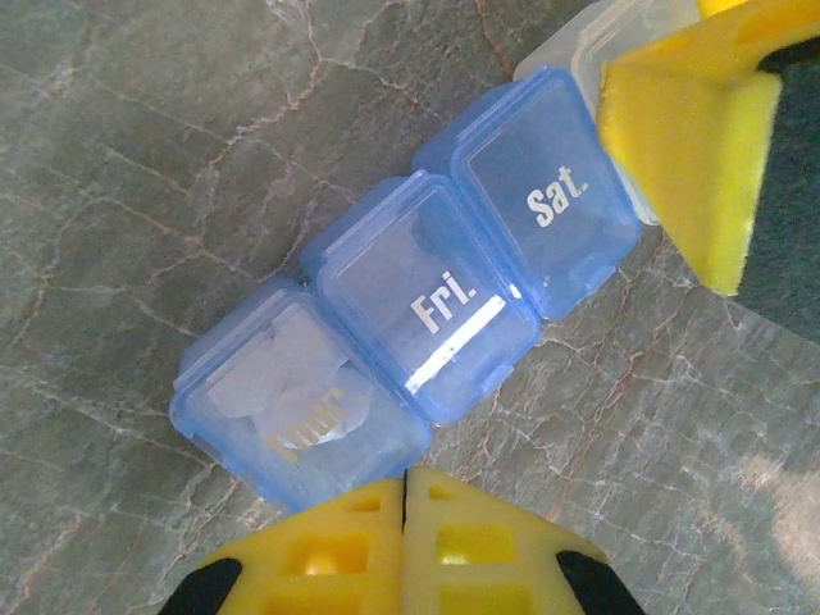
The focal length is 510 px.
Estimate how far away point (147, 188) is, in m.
0.08
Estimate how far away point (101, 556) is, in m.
0.10
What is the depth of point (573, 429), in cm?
13.7
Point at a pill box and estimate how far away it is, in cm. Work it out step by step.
Position in the image: (522, 154)
Edge pixels: (487, 236), (598, 141)
Span in the image = √((598 − 487)² + (236 − 141)²) = 146 px
Actual span ≈ 2.7 cm
Depth = focal length × actual span ÷ span in the image = 510 × 2.7 ÷ 146 = 9.4 cm
